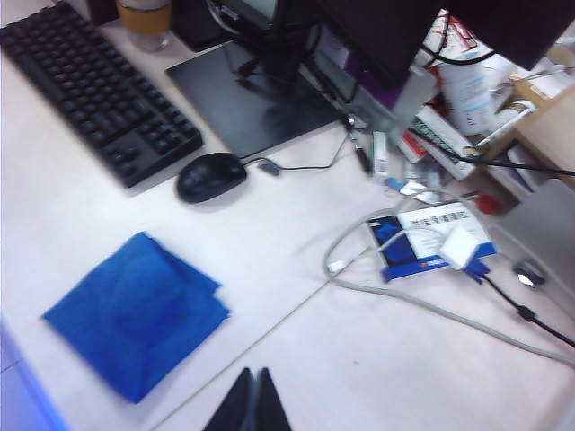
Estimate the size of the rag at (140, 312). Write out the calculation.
Real size ~ 15.8 cm
Edge pixels: (97, 266), (184, 359)
Size in pixels = sqrt((184 - 97)**2 + (359 - 266)**2) = 127 px
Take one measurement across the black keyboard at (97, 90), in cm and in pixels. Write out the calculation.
Real size ~ 13.6 cm
Edge pixels: (65, 120), (129, 62)
Size in pixels = sqrt((129 - 65)**2 + (120 - 62)**2) = 86 px
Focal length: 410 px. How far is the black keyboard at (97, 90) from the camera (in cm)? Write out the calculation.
Distance = focal length * real size / size in pixels = 410 * 13.6 / 86 = 64.8 cm
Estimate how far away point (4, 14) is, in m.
0.717
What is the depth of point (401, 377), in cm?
52.5
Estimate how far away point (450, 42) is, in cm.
68.9
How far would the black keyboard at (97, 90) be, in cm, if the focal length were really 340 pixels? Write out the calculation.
Distance = focal length * real size / size in pixels = 340 * 13.6 / 86 = 53.8 cm
